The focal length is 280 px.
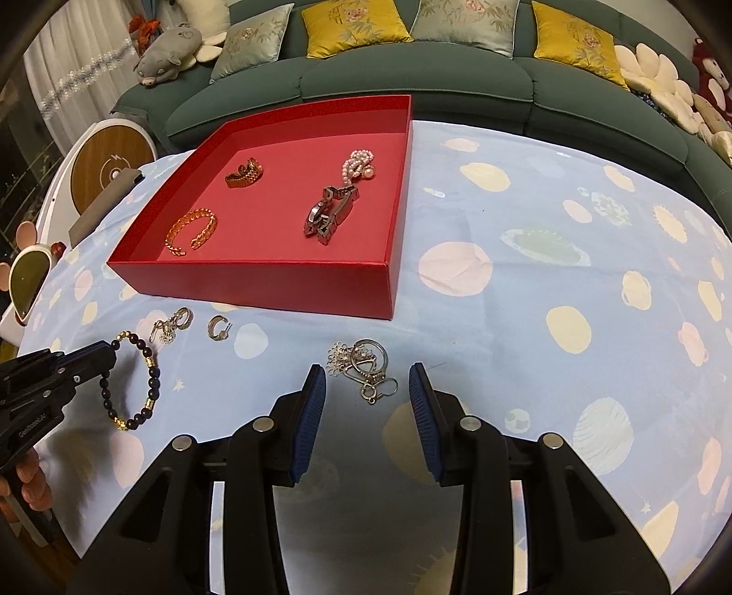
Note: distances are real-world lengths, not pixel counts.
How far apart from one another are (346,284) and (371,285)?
1.2 centimetres

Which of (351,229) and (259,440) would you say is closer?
(259,440)

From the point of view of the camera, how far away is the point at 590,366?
0.404 ft

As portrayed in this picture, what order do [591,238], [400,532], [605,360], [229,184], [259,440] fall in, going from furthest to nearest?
[229,184] > [591,238] > [605,360] > [400,532] > [259,440]

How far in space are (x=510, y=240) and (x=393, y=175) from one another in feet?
0.383

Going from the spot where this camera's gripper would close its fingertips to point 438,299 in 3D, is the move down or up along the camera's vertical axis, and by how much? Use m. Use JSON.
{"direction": "up", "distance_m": 0.036}

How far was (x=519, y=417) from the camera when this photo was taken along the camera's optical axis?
0.119 metres

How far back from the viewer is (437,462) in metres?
0.070

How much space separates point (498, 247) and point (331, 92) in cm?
79.3

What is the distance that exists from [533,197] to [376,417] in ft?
0.704

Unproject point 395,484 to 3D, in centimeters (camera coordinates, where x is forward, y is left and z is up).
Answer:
(11.1, -1.4, -8.8)

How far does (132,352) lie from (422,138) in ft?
1.153

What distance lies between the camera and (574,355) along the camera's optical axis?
0.424 ft

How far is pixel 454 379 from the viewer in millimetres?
136

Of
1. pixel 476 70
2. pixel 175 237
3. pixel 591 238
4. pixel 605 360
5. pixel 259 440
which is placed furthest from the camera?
pixel 476 70

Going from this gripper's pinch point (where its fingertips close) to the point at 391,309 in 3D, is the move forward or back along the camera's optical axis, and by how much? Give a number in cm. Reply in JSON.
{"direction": "forward", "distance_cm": 2.0}

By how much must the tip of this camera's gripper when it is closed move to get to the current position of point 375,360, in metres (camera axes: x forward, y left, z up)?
(0.019, -0.004, 0.003)

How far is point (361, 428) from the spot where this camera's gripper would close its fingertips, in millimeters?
29

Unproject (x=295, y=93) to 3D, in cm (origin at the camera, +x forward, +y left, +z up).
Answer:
(70.4, 22.4, 64.7)

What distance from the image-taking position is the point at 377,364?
0.147 meters

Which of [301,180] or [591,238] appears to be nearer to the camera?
[591,238]

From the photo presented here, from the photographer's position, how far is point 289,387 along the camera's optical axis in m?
0.146

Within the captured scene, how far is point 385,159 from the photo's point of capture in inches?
9.92

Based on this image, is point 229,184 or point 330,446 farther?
point 229,184

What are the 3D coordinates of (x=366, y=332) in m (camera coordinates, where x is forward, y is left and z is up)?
(0.158, 0.000, -0.020)

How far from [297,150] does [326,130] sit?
1.68 inches

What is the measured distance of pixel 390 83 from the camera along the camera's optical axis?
627 millimetres
